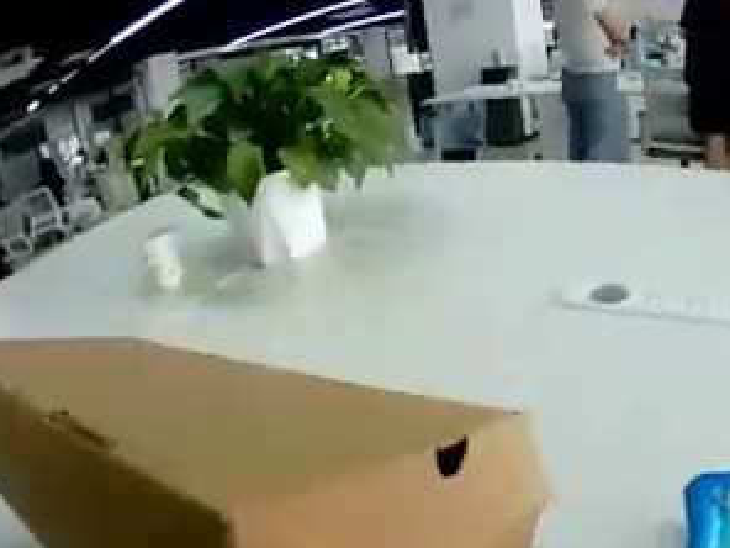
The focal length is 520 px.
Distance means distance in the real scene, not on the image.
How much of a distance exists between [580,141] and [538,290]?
2.394 metres

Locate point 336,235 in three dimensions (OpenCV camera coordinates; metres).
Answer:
(-0.044, -0.059, 0.803)

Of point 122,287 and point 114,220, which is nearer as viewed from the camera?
point 122,287

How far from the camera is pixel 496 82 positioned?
16.466 ft

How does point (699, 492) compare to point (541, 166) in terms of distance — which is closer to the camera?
point (699, 492)

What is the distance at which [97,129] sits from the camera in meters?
5.778

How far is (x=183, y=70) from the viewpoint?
5959 mm

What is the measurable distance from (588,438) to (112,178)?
19.801 feet

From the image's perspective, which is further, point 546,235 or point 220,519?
point 546,235

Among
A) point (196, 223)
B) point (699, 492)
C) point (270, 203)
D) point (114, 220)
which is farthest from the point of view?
point (114, 220)

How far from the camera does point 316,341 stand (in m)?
0.492

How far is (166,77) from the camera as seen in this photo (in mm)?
5869

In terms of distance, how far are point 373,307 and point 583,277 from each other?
0.719 ft

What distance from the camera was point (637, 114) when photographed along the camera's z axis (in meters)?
2.823

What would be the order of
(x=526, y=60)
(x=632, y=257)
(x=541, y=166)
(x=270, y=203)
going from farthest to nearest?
(x=526, y=60) → (x=541, y=166) → (x=270, y=203) → (x=632, y=257)

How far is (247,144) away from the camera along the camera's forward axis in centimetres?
58.7

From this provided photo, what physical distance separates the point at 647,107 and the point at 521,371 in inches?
116.03

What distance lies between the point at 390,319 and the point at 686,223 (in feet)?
1.379

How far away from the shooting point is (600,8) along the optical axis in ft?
7.129

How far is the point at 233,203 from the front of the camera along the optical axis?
696 mm

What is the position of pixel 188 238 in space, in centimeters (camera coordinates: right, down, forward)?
(-36.5, -8.0, 103.1)

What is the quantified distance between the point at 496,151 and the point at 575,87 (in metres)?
1.833

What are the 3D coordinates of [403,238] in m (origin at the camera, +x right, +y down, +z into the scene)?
(0.053, -0.050, 0.725)
